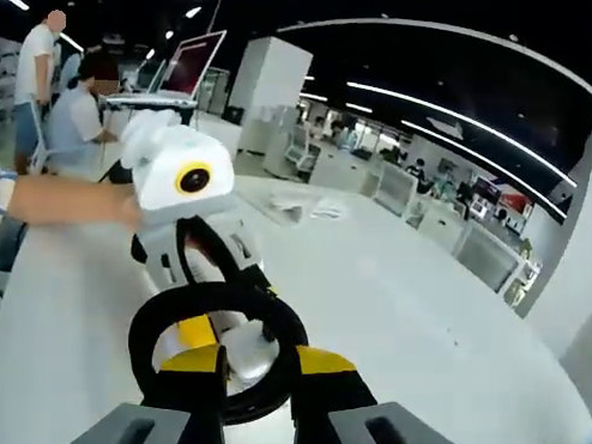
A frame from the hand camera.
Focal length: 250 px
[request] Distance from camera: which is greater, the spot at x=284, y=31 or the spot at x=411, y=365? Tell me briefly.
[reply] It's the spot at x=284, y=31.
[request] The spot at x=378, y=345: less than 20 centimetres from camera?
[reply] No.
[request] What is the distance between the camera and the spot at x=283, y=160 in cm? Tell me briefly.
[reply] 369 centimetres.
[request] Of the two, the spot at x=273, y=61 and the spot at x=281, y=213, which is closest to the camera? Tell me briefly.
[reply] I'd say the spot at x=281, y=213.
[request] From the viewpoint of this shot, is the spot at x=314, y=110 under 200 centimetres away?
[reply] No.
[request] Estimate, in the real 3D scene, the distance from the spot at x=283, y=160 to the spot at x=378, y=345. [cm] Tell me briefly.
[reply] Best guess: 356 centimetres.
